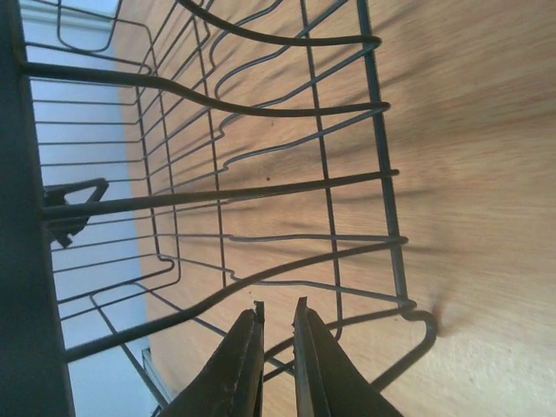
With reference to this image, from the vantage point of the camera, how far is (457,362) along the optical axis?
0.149 metres

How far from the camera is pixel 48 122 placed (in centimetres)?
65.6

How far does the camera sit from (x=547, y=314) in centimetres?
11.9

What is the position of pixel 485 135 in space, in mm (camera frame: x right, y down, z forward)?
(80, -27, 129)

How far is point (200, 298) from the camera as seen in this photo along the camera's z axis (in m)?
0.420

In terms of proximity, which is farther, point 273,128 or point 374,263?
point 273,128

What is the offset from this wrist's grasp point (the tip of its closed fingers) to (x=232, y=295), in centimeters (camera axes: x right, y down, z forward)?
(-4.4, 5.5, 24.4)

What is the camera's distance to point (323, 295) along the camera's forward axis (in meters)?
0.221

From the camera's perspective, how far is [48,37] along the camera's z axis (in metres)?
0.663

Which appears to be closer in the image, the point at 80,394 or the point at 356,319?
the point at 356,319

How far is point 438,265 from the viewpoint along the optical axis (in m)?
0.151

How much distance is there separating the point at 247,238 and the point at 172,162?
19.9 cm

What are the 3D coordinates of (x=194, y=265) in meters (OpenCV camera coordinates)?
(-0.101, 0.074, 0.425)

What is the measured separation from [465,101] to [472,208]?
0.042m

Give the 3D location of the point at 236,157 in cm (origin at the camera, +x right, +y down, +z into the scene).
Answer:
(-3.3, -4.2, 29.4)

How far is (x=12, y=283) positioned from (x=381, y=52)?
167mm

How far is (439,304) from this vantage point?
15.3 centimetres

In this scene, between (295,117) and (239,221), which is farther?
(239,221)

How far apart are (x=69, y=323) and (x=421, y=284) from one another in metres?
0.761

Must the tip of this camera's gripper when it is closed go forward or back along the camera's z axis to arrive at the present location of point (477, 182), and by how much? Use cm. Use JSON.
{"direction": "forward", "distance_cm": 3.8}

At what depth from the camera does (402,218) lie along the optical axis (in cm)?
16.4

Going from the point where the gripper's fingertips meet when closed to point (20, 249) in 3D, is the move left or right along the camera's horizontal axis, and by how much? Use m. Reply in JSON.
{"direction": "left", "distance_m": 0.040}

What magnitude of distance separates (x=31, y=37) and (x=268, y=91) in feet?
2.168

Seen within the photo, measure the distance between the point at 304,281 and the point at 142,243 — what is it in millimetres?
522

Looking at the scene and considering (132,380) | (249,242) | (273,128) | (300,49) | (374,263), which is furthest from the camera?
(132,380)

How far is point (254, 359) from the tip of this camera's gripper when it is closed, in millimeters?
25

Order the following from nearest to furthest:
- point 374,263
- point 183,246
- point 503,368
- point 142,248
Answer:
point 503,368 → point 374,263 → point 183,246 → point 142,248
